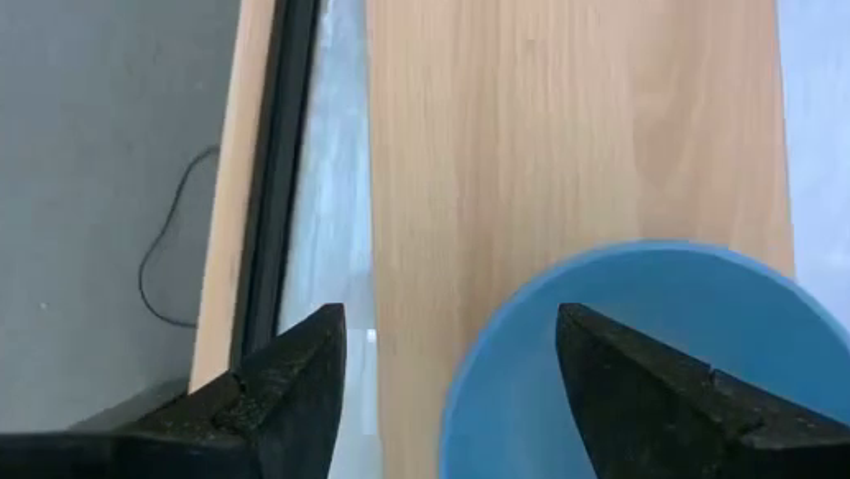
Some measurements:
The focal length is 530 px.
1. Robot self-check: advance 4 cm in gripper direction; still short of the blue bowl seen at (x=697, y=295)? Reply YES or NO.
YES
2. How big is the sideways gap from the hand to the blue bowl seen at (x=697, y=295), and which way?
right by 9.9 cm
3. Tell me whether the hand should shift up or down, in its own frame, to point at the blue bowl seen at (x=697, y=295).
down
